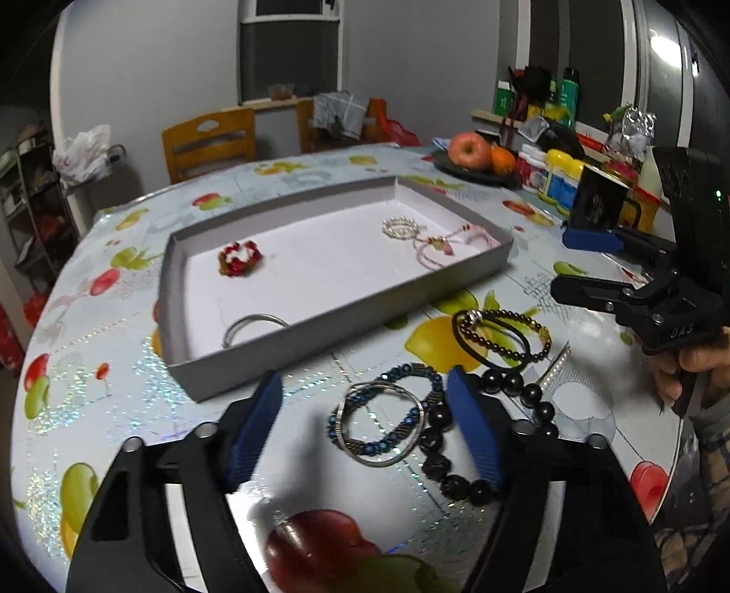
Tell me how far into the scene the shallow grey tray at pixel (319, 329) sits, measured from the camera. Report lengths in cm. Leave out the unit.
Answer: 16.4
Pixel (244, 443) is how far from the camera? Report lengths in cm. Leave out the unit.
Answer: 7.0
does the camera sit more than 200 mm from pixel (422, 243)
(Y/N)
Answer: Y
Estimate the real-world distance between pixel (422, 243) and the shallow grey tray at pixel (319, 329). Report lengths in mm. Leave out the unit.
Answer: 170
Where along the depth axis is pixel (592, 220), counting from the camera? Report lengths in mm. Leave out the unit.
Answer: 301
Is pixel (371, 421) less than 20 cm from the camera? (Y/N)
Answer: Y
